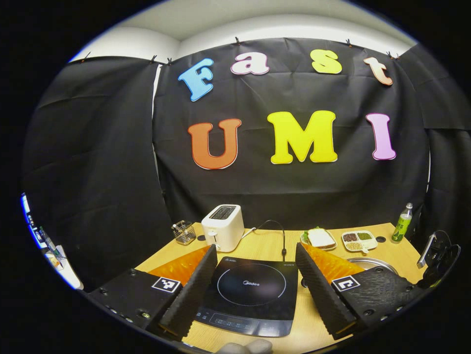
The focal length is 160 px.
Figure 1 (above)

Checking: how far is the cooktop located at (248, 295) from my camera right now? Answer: I'd estimate 29.3 centimetres.
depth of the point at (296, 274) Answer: 34.7 centimetres.
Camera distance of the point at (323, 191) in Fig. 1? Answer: That's 68.4 centimetres.
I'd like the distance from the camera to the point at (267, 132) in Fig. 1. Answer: Roughly 74.5 centimetres from the viewpoint.
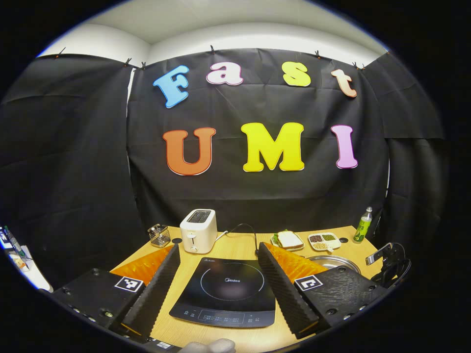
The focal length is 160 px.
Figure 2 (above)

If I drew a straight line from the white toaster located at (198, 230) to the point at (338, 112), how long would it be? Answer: Roughly 107.3 centimetres.
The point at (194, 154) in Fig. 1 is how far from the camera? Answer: I'd say 86.6 centimetres.
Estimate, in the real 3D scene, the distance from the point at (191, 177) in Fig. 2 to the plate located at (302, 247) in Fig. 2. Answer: Approximately 69.4 centimetres.
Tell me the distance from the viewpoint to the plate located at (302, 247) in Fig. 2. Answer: It's 56.8 centimetres away.
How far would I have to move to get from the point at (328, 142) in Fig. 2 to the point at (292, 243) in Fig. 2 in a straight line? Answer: Estimated: 65.5 centimetres.
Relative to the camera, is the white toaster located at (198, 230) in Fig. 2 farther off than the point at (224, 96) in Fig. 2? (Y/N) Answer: N
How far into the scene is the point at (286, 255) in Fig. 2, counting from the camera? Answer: The depth is 11.7 centimetres.
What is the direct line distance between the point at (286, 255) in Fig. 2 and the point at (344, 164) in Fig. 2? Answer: Straight line: 91.2 centimetres.
